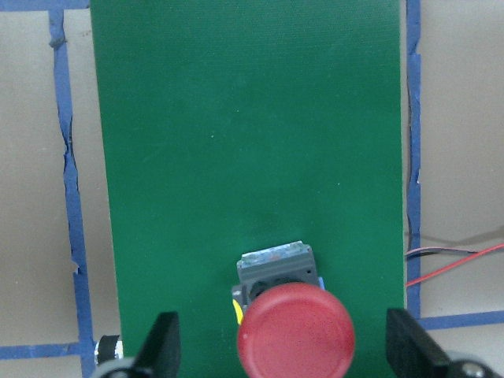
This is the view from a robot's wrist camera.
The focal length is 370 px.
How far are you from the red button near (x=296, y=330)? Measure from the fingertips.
Looks like 1.3 cm.
